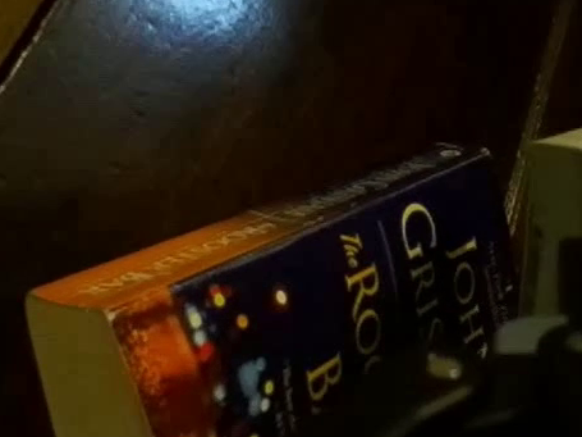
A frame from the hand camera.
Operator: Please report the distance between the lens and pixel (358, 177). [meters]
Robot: approx. 0.328 meters
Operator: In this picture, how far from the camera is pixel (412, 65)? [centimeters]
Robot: approx. 36.9 centimeters
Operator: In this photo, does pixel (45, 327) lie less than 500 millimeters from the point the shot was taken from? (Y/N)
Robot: Y
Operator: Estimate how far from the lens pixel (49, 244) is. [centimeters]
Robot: approx. 24.6 centimeters
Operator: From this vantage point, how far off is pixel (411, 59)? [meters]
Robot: approx. 0.370 meters
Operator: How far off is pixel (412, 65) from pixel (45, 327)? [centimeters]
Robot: approx. 19.0 centimeters
